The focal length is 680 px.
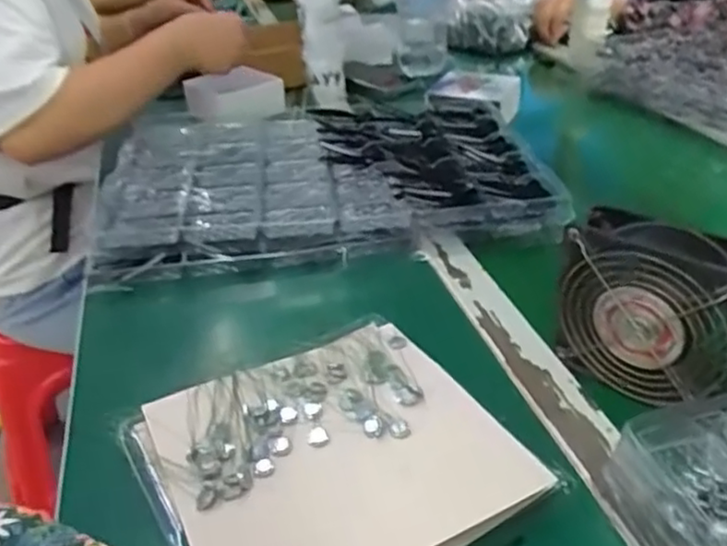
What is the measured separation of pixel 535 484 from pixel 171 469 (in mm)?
213

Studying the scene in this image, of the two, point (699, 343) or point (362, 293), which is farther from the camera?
point (362, 293)

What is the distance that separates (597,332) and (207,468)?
0.271 m

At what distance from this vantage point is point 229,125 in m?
0.876

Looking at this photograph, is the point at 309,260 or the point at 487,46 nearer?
the point at 309,260

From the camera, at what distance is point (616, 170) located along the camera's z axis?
3.608ft

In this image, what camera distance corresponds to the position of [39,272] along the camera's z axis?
1018 mm

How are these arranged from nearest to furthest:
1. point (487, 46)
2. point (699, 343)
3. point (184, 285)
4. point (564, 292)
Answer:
point (699, 343) < point (564, 292) < point (184, 285) < point (487, 46)

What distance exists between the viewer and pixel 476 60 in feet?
4.368

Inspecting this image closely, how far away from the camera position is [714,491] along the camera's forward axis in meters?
0.347

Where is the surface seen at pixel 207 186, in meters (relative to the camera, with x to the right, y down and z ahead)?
(-0.167, -0.092, 0.730)

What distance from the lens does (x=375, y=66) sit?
1.290 metres

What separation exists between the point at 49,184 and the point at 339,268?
57.2 cm

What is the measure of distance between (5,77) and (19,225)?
0.856ft

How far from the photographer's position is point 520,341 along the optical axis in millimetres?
522

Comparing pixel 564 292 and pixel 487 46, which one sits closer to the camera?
pixel 564 292

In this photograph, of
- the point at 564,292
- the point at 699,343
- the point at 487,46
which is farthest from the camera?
the point at 487,46

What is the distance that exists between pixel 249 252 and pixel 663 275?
35.0 cm

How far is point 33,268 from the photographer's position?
1.018m

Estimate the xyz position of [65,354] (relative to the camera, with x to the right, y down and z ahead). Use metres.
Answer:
(-0.477, 0.130, 1.094)

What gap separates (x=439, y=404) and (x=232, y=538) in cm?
14.8

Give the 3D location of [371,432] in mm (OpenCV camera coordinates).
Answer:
(5, 97, 418)

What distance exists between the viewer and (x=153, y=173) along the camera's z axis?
777 millimetres
